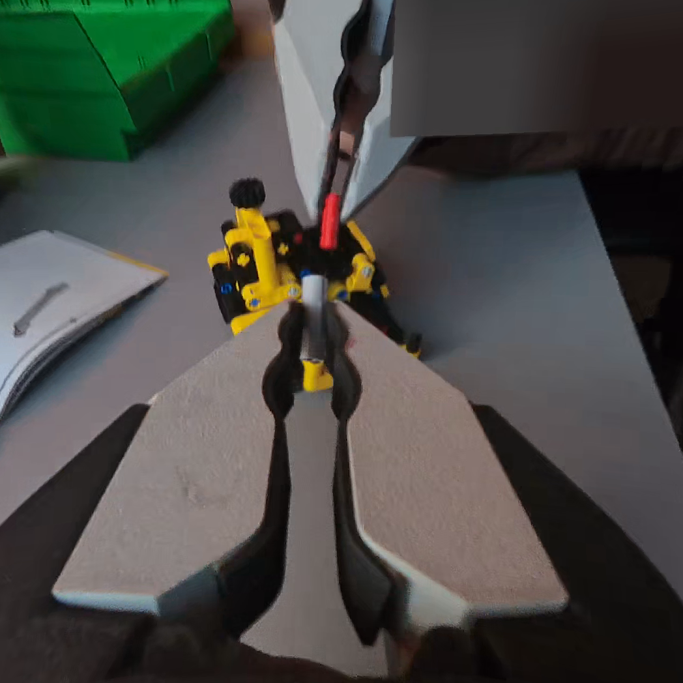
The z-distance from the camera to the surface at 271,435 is 9 centimeters.
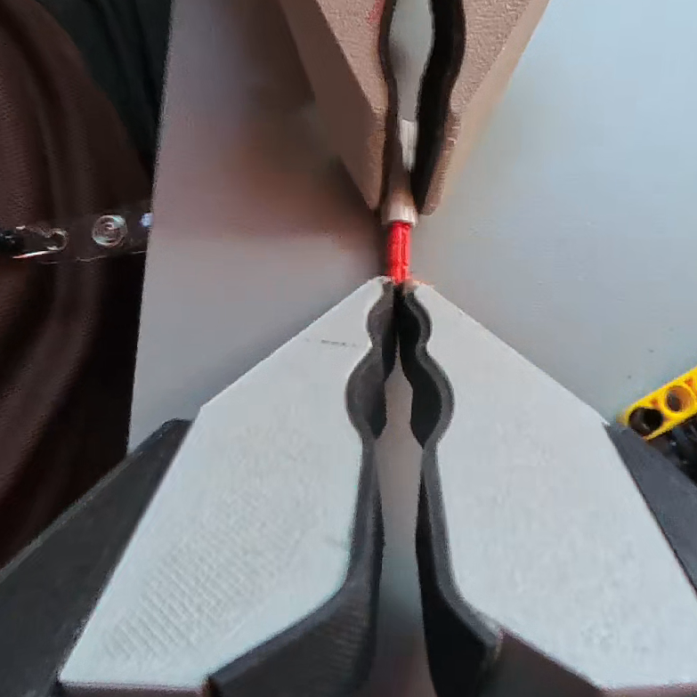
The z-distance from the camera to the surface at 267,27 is 17 centimeters.
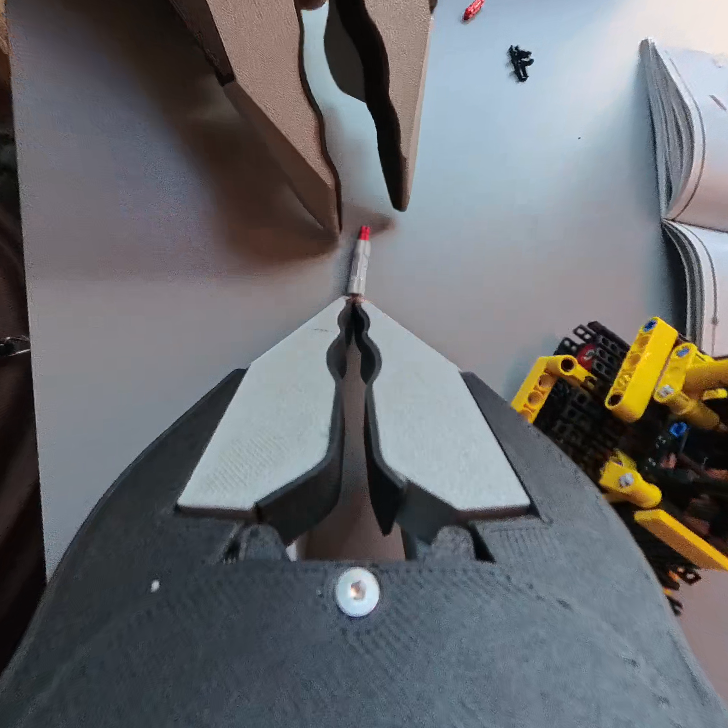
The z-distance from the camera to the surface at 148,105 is 15 centimeters.
